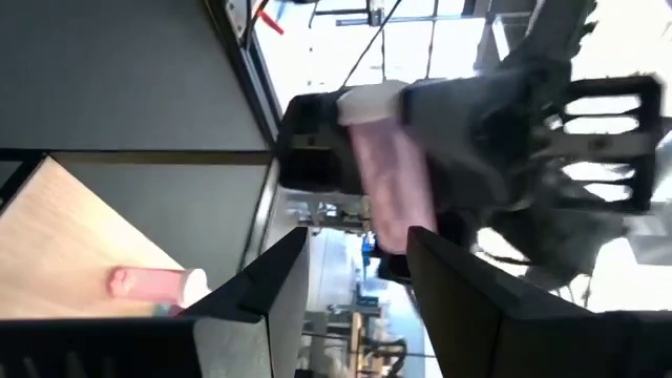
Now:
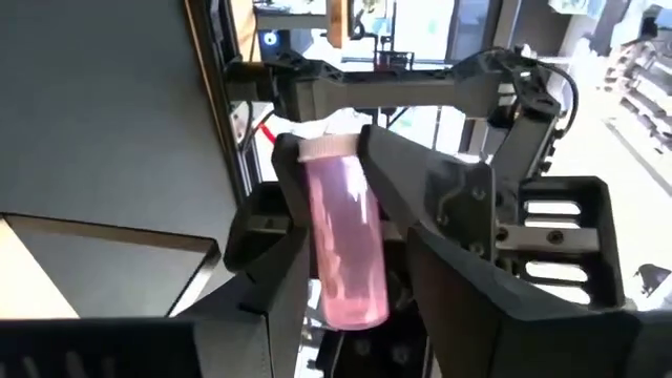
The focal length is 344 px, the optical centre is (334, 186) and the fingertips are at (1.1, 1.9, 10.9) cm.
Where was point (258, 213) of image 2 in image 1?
[299, 132]
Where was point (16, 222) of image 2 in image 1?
[61, 157]
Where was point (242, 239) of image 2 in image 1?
[289, 156]
